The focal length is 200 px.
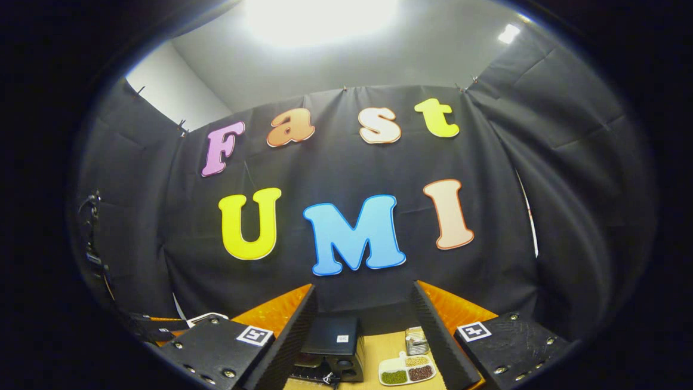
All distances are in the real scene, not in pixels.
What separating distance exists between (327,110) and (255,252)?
80.2 centimetres

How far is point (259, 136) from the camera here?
34.11 inches

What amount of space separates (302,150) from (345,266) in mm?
571

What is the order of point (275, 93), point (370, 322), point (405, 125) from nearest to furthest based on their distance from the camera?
point (370, 322) → point (405, 125) → point (275, 93)

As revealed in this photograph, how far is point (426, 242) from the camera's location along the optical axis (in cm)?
66.0

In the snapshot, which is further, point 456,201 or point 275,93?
point 275,93

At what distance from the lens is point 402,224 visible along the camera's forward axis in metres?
0.688

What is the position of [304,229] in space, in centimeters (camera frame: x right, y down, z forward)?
(-16.0, 14.5, 71.2)

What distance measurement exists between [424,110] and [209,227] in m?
1.221

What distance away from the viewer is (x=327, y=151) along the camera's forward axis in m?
0.795

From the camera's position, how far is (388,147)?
0.782 m

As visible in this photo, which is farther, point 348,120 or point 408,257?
point 348,120

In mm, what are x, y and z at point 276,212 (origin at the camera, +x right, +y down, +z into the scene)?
(-282, 78, 741)

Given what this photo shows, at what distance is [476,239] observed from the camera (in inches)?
25.12

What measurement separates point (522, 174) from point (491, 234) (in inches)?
13.83

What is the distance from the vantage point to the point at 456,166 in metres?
0.740

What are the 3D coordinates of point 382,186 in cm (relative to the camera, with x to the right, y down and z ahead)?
(13.9, -3.7, 73.1)

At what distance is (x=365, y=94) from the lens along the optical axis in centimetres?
90.3

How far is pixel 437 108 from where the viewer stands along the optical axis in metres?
0.838

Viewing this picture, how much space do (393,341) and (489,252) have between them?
0.565 m

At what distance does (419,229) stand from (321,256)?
0.385m

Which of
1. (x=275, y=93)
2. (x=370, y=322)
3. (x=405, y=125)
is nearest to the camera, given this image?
(x=370, y=322)

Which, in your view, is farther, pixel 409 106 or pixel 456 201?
pixel 409 106
